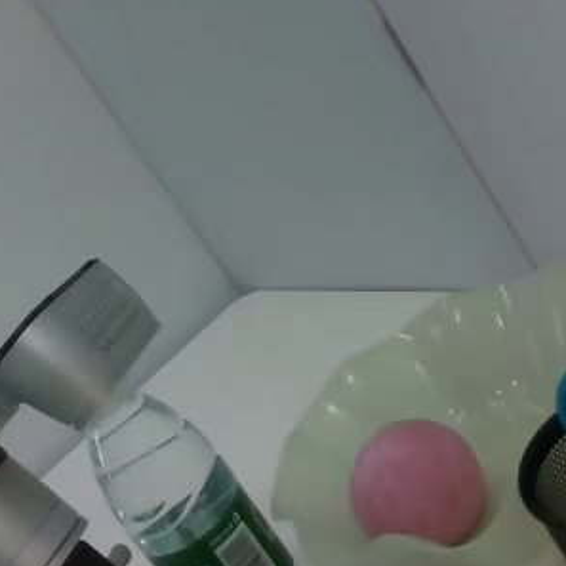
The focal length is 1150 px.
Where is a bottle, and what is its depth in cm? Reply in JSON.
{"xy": [168, 488], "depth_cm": 55.5}
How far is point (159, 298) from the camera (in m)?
1.05
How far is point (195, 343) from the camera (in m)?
1.03
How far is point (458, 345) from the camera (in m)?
0.66
